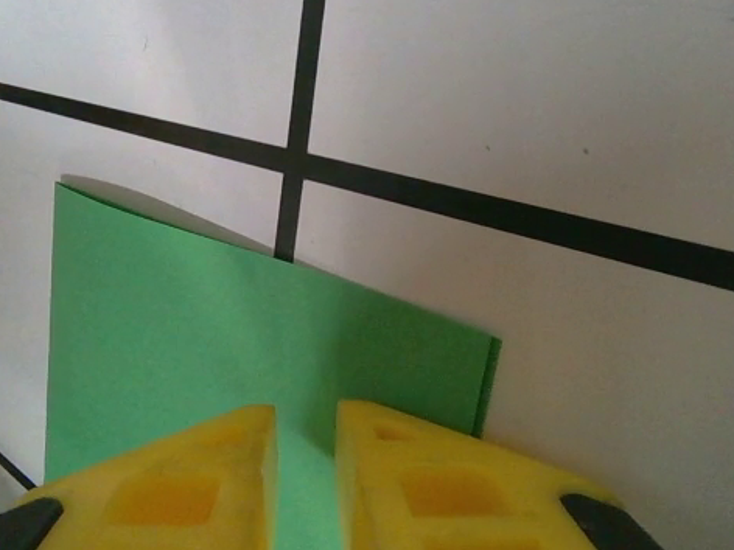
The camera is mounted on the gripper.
**Where is the green paper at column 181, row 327 relative to my fingertips, in my own frame?**
23 mm to the left, 2 mm up, 24 mm forward

